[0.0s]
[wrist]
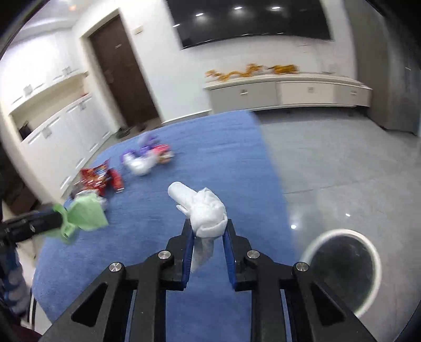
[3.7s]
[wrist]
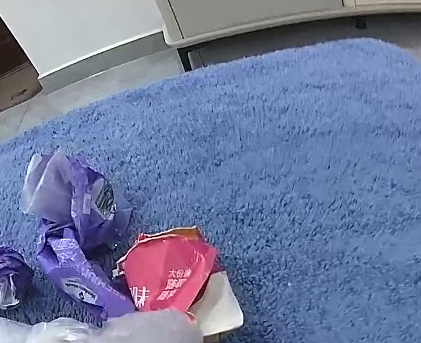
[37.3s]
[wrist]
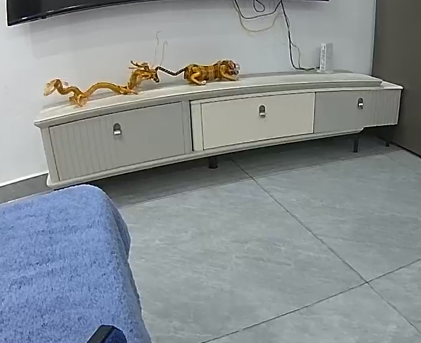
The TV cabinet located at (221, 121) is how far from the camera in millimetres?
1582 mm
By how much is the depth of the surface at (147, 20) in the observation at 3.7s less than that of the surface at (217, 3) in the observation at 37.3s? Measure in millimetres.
232 mm
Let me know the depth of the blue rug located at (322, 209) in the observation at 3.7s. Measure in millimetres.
175 mm
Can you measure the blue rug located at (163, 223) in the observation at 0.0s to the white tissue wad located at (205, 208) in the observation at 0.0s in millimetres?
129 mm
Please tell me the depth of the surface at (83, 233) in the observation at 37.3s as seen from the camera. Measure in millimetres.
404 mm
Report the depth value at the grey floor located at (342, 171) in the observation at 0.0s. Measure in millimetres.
725 mm
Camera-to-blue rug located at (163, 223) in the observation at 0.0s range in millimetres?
218 mm
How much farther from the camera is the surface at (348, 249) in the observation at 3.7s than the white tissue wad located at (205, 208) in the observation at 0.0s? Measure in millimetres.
45 mm
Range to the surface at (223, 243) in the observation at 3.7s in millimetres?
173 mm
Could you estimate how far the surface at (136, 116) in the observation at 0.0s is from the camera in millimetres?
2287 mm
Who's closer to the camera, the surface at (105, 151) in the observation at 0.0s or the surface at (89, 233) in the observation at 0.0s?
The surface at (89, 233) in the observation at 0.0s
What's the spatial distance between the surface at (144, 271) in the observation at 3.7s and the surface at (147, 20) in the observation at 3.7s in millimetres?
1465 mm
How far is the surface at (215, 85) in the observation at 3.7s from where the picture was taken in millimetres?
273 mm
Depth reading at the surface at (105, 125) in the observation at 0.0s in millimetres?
2103 mm
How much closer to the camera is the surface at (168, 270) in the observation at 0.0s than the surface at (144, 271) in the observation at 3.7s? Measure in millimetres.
64 mm
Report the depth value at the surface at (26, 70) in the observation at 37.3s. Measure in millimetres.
1491 mm
